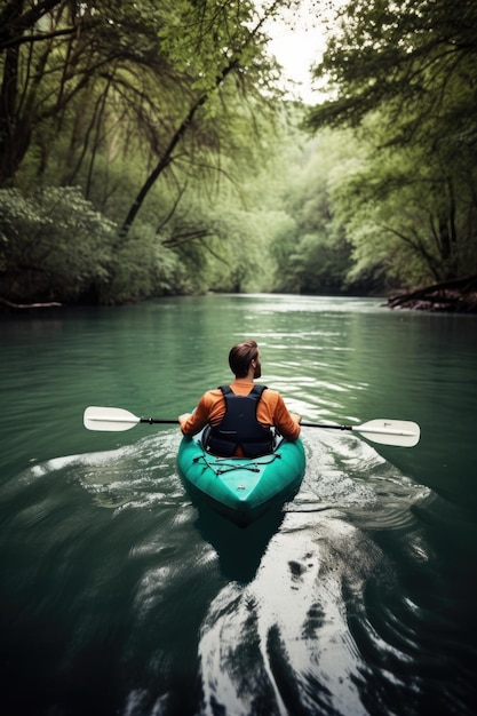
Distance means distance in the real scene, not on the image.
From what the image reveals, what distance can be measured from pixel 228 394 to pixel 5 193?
1061 cm

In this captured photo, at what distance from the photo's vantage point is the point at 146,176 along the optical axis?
2016 cm

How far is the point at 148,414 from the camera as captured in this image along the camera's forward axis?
4.89m

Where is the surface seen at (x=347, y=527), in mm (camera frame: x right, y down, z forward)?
(677, 1058, 2549)

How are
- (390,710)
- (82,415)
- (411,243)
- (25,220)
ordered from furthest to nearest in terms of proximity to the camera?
1. (411,243)
2. (25,220)
3. (82,415)
4. (390,710)

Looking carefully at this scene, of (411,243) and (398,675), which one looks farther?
(411,243)

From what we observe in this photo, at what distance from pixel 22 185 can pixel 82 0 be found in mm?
5826

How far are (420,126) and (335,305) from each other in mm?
13742

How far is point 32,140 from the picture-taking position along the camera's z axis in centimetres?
1560

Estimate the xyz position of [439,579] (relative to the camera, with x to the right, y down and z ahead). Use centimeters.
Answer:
(104, 115, 212)

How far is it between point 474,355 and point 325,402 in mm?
4678

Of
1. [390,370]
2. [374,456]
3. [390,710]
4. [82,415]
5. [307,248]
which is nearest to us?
[390,710]

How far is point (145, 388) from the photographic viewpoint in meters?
5.97

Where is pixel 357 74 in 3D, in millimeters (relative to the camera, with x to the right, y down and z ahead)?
(2794, -6648, 9609)

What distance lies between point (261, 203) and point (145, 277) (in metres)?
8.68

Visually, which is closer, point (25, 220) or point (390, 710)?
point (390, 710)

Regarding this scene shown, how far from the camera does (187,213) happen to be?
2108cm

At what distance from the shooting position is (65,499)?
2.86 m

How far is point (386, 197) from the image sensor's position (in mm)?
16047

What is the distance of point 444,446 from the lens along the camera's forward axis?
392 cm

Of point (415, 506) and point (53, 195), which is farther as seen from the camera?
point (53, 195)

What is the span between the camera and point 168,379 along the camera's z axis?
654 centimetres

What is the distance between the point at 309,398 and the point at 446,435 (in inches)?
69.6
